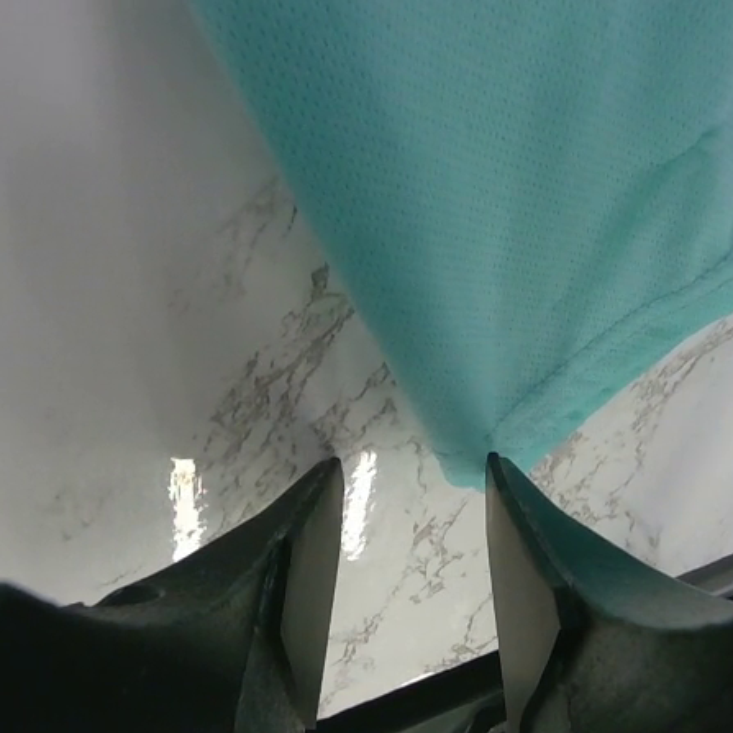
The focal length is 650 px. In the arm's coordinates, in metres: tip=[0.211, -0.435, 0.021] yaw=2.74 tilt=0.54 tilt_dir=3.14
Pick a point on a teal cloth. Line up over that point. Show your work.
Teal cloth: at (543, 187)
Spot straight below the gripper: (389, 450)
Error right in the image: about 0.032 m
Error up in the image: about 0.061 m
Image right, in the arm's axes = (cos(yaw), sin(yaw)) = (cos(2.74), sin(2.74)) = (-0.920, 0.391)
Image up, in the arm's axes = (-sin(yaw), cos(yaw)) = (-0.391, -0.920)
Move = error right * image right + error up * image up = 0.032 * (-0.920, 0.391) + 0.061 * (-0.391, -0.920) = (-0.053, -0.044) m
New position = tip + move = (0.211, -0.435) + (-0.053, -0.044) = (0.158, -0.479) m
Distance to move = sqrt((-0.053)^2 + (-0.044)^2) = 0.069 m
Lined up before moving (within 0.02 m)? 0.069 >= 0.02, so no
